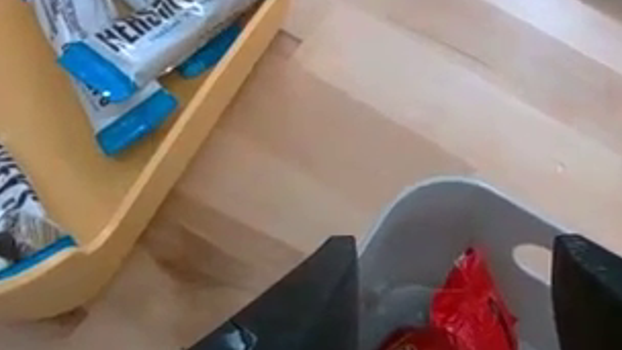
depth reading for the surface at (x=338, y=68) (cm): 30
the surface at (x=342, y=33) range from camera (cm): 31
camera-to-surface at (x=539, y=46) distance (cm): 32
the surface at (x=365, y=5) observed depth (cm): 32
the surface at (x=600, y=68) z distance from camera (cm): 31
